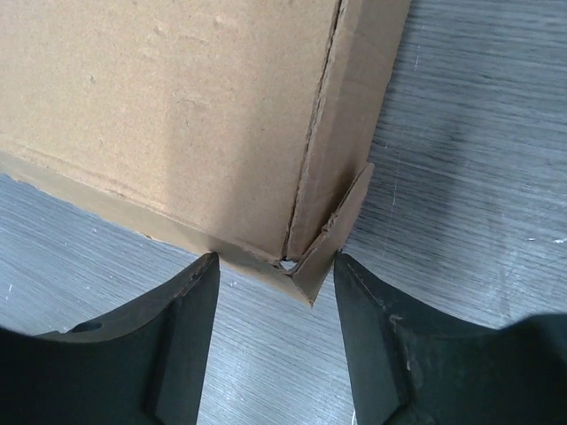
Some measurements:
| line length pixel (510, 408) to pixel (447, 42) (millimeters) | 128 |
| estimated 3D distance, pixel (145, 70) to pixel (19, 260) (millimeters) | 269 |
| lens-to-pixel (447, 42) distance (millimeters) | 128 |
| closer to camera (pixel (23, 123) vs pixel (145, 70)) | pixel (145, 70) |
| pixel (147, 166) depth (millimeters) | 136 |
